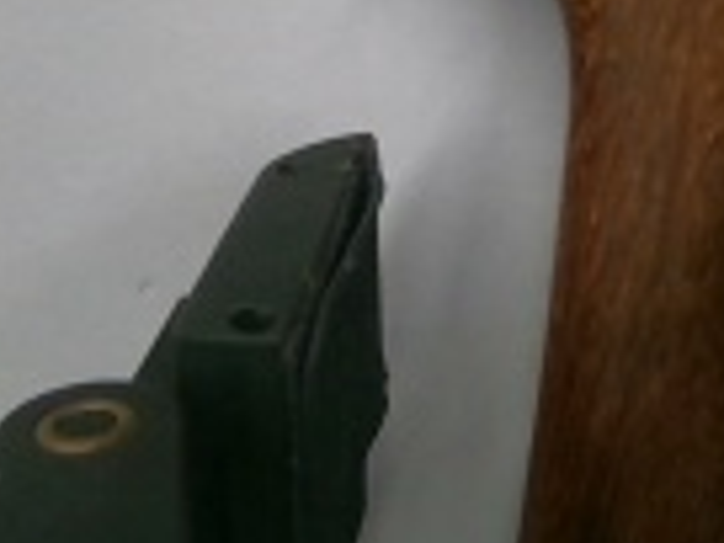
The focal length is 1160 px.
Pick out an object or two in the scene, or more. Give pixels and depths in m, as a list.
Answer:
- hairbrush (662, 401): 0.099 m

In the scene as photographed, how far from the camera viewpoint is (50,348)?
0.404ft

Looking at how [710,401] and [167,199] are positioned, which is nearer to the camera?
[710,401]

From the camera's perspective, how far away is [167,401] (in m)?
0.07

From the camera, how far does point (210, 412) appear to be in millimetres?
73

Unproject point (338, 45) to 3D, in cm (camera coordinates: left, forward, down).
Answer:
(0.2, 12.2, -2.4)

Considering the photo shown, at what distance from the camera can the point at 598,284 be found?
10.1 cm

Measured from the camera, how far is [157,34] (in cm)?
12.4

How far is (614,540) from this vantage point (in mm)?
99

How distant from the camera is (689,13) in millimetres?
102

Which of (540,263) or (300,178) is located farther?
(540,263)

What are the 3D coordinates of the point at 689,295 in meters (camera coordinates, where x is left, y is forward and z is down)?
(-0.029, 0.099, 0.002)

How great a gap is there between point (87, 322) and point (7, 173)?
0.02 metres

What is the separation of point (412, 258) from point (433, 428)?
0.02 metres

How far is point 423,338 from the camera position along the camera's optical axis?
119mm

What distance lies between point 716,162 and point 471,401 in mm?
35
